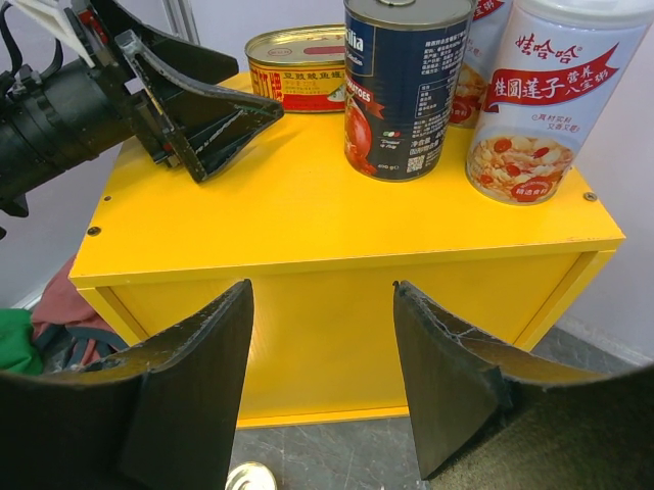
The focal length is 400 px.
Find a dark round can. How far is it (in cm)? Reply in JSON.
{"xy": [405, 45], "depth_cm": 20.9}
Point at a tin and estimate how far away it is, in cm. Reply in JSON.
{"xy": [296, 63], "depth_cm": 31.0}
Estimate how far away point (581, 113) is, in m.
0.211
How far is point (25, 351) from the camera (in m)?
0.536
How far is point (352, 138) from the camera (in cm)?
27.6
